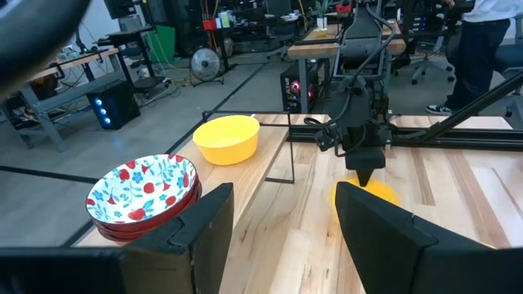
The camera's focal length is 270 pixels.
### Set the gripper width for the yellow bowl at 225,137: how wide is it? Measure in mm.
about 99 millimeters

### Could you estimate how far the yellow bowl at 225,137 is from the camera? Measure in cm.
about 48.1 centimeters

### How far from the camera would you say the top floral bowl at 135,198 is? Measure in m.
about 0.338 meters

